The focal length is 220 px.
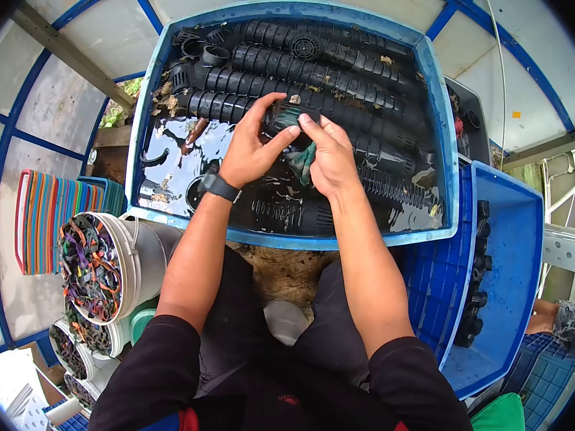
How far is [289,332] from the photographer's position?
23.00 inches

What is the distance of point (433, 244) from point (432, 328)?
26.6 cm

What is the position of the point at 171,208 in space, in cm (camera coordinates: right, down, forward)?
(-25.0, -1.6, 42.8)

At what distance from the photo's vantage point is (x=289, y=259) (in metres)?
0.86

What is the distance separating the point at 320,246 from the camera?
421mm

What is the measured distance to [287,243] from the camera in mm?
416

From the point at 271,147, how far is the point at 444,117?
465 mm

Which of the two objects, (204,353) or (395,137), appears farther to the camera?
(395,137)

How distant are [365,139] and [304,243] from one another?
0.26m

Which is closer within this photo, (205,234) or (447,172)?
(205,234)

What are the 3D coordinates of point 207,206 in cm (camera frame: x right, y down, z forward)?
(-11.5, -1.4, 30.4)

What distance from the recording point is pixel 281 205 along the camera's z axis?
0.43 metres

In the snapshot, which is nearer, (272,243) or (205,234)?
(205,234)

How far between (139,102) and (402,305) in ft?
2.26

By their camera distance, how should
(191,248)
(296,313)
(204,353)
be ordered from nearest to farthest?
(191,248) < (204,353) < (296,313)

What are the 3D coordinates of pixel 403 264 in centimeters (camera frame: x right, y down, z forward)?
(45.7, 19.2, 76.9)

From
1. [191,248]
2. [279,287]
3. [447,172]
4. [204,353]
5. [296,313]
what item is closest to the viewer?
[191,248]

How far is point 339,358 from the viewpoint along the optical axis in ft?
1.14

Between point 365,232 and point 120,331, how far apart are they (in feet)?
2.67

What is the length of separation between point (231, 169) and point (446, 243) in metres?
0.61

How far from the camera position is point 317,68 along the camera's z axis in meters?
0.42

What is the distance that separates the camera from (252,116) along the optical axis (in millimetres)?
292

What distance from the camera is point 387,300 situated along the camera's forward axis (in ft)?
0.89
